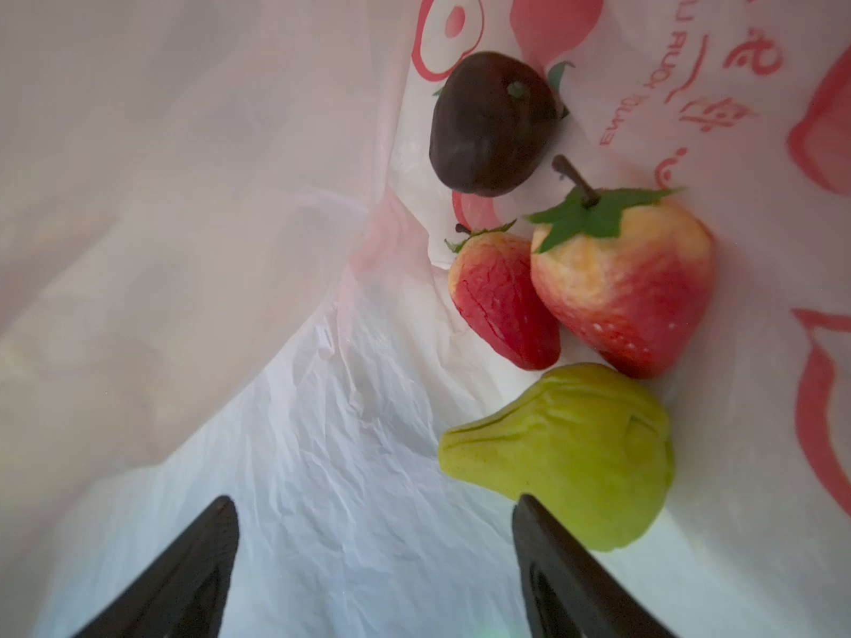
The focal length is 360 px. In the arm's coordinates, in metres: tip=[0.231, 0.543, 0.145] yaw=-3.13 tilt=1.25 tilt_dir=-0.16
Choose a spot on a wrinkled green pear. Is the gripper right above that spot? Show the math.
Wrinkled green pear: at (570, 452)
Going straight down, the gripper lands at: (580, 450)
Offset right in the picture ≈ -0.003 m
Offset up in the picture ≈ -0.002 m
Picture right, in the arm's axes = (cos(yaw), sin(yaw)) = (cos(-3.13), sin(-3.13)) = (-1.000, -0.012)
Picture up, in the arm's axes = (-sin(yaw), cos(yaw)) = (0.012, -1.000)
Move = offset right · picture right + offset up · picture up = -0.003 · (-1.000, -0.012) + (-0.002) · (0.012, -1.000) = (0.003, 0.002) m
New position = tip + move = (0.231, 0.543) + (0.003, 0.002) = (0.234, 0.545) m
Length of the move = √(0.003² + 0.002²) = 0.004 m
Lined up (within 0.02 m)? 0.004 < 0.02, so yes
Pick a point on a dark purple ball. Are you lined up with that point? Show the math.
Dark purple ball: at (493, 121)
Going straight down, the gripper lands at: (580, 450)
Offset right in the picture ≈ -0.085 m
Offset up in the picture ≈ 0.105 m
Picture right, in the arm's axes = (cos(yaw), sin(yaw)) = (cos(-3.13), sin(-3.13)) = (-1.000, -0.012)
Picture up, in the arm's axes = (-sin(yaw), cos(yaw)) = (0.012, -1.000)
Move = offset right · picture right + offset up · picture up = -0.085 · (-1.000, -0.012) + 0.105 · (0.012, -1.000) = (0.086, -0.104) m
New position = tip + move = (0.231, 0.543) + (0.086, -0.104) = (0.317, 0.439) m
Length of the move = √(0.086² + (-0.104)²) = 0.135 m
Lined up (within 0.02 m)? 0.135 ≥ 0.02, so no
